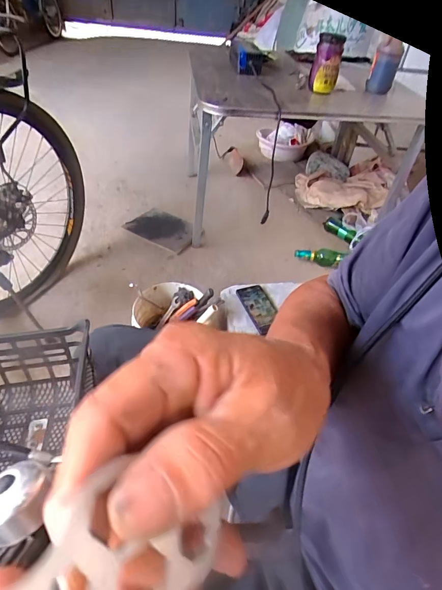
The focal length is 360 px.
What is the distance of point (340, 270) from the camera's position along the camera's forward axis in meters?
0.34

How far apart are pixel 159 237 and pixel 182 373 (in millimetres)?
1443

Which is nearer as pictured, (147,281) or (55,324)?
(55,324)

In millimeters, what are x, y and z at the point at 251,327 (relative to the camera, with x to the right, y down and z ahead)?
(79, 83, 925)

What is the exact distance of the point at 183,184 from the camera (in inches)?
75.90

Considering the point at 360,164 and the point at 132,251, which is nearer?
the point at 132,251

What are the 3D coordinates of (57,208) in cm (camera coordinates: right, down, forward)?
(-54.2, -28.8, 119.9)

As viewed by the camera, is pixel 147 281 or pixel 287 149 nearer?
pixel 147 281

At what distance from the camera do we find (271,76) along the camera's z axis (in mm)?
1205

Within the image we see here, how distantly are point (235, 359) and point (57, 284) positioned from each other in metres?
1.28

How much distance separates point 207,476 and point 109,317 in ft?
3.36

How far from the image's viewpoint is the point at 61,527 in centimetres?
9.5

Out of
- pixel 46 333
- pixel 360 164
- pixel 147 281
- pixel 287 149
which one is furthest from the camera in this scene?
pixel 287 149

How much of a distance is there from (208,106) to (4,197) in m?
0.57

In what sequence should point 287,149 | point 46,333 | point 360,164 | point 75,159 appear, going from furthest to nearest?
1. point 287,149
2. point 360,164
3. point 75,159
4. point 46,333

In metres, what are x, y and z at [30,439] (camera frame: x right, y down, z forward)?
(-0.242, 0.185, 0.460)

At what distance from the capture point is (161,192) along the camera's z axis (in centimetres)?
182.9

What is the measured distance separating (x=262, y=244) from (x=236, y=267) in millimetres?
157

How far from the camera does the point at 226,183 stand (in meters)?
1.83

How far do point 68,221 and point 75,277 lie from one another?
198 mm

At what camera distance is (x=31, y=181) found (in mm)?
1072

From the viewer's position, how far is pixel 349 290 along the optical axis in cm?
32.5

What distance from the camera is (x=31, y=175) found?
106.2cm
